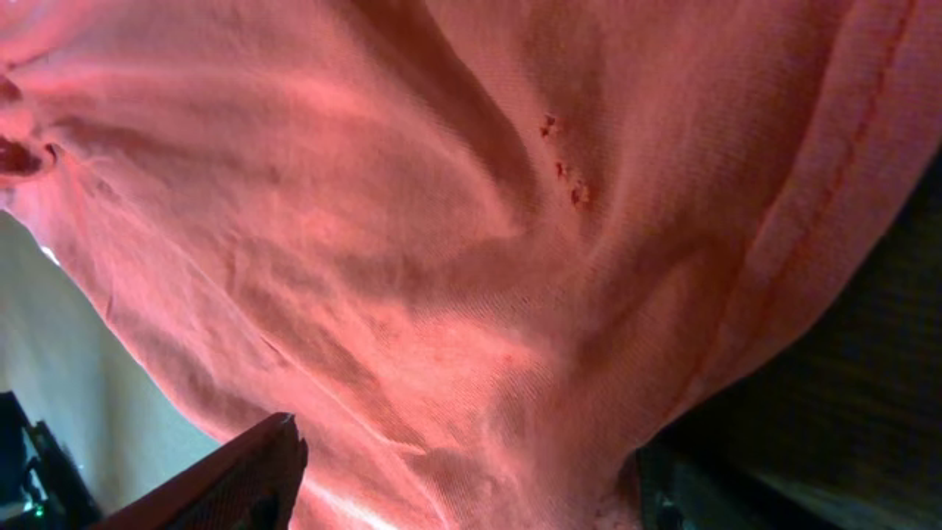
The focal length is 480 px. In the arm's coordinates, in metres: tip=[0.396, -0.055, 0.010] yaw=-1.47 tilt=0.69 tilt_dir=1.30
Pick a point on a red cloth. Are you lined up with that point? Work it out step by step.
Red cloth: at (449, 225)
Going straight down, the gripper lands at: (501, 413)
Error right in the picture ≈ -0.019 m
Error up in the picture ≈ 0.039 m
Picture right, in the arm's axes = (cos(yaw), sin(yaw)) = (cos(-1.47), sin(-1.47)) = (0.101, -0.995)
Picture up, in the arm's axes = (-sin(yaw), cos(yaw)) = (0.995, 0.101)
Move = error right × picture right + error up × picture up = -0.019 × (0.101, -0.995) + 0.039 × (0.995, 0.101) = (0.037, 0.023) m
New position = tip + move = (0.396, -0.055) + (0.037, 0.023) = (0.433, -0.032) m
Distance to move = √(0.037² + 0.023²) = 0.044 m
Lined up (within 0.02 m)? 0.044 ≥ 0.02, so no
